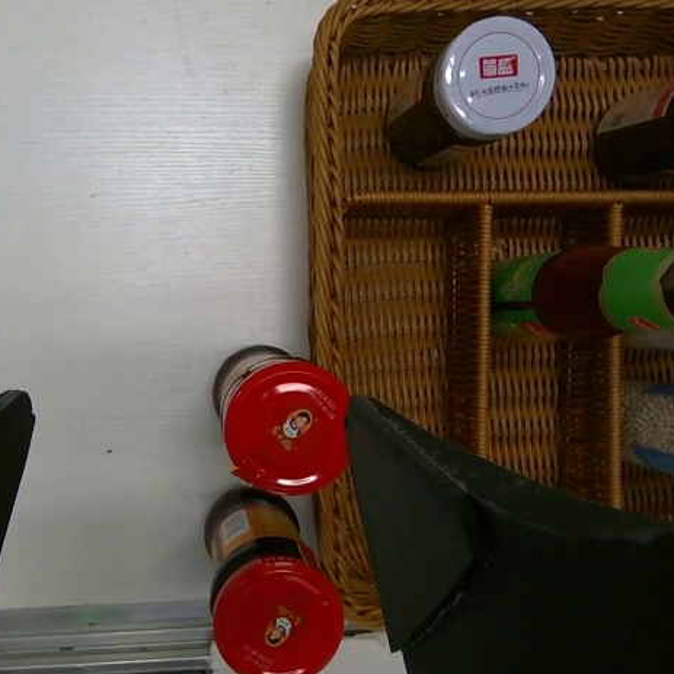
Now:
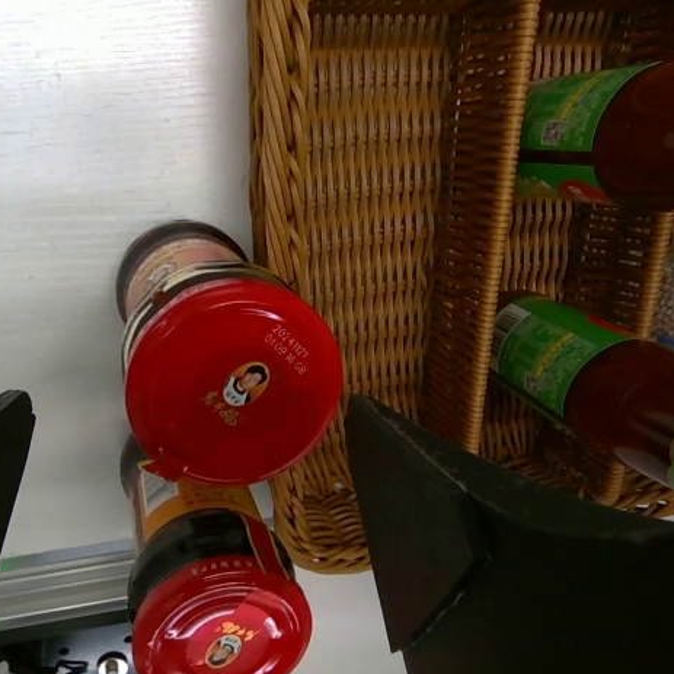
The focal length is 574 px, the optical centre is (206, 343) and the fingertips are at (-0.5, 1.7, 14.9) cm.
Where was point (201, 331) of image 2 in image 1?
[271, 387]
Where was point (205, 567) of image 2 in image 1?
[267, 558]
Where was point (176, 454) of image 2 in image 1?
[254, 464]
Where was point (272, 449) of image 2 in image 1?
[314, 469]
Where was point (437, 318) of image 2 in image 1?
[453, 427]
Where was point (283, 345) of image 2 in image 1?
[320, 400]
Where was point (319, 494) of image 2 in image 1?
[364, 572]
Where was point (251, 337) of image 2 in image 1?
[301, 393]
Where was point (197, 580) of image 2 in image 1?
[260, 566]
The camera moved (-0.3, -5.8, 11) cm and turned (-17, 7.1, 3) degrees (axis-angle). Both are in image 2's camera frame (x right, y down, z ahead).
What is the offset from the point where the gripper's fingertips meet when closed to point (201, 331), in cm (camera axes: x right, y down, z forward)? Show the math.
Same point in image 1: (271, 387)
Lens distortion: small
Without the rotation = (271, 387) rotated by (17, -7.1, -3) degrees = (197, 213)
Parallax in y = 213 - 331 = -118 px
Pixels from centre = 213 - 343 = -130 px
Depth = (focal length * move down - pixels from centre * move ahead) / parallax = (574 * (-5.8) - (-130) * 11) / (-118) = (-3329.2 - (-1430)) / (-118) = -1899.2 / (-118) = 16.1 cm
Right of the camera = (x - centre x) * depth / focal length = (201 - 206) * 16.1 / 574 = -0.1 cm
Down from the camera = (y - centre y) * depth / focal length = (331 - 343) * 16.1 / 574 = -0.3 cm
From the fingertips = (right, down, depth) - fingertips = (-0.1, -0.3, 16.1) - (-0.5, 1.7, 14.9) = (0.4, -2.0, 1.2) cm
Is that point where the fingertips would close? no
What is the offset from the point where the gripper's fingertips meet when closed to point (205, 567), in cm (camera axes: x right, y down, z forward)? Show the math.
Same point in image 1: (267, 558)
Lens distortion: small
Without the rotation = (267, 558) rotated by (17, -7.1, -3) degrees = (200, 376)
Parallax in y = 376 - 567 = -191 px
Pixels from centre = 376 - 343 = 33 px
Depth = (focal length * move down - pixels from centre * move ahead) / parallax = (574 * (-5.8) - 33 * 11) / (-191) = (-3329.2 - 363) / (-191) = -3692.2 / (-191) = 19.3 cm
Right of the camera = (x - centre x) * depth / focal length = (205 - 206) * 19.3 / 574 = 0.0 cm
Down from the camera = (y - centre y) * depth / focal length = (567 - 343) * 19.3 / 574 = 7.5 cm
From the fingertips = (right, down, depth) - fingertips = (0.0, 7.5, 19.3) - (-0.5, 1.7, 14.9) = (0.5, 5.8, 4.4) cm
Is that point where the fingertips would close? no
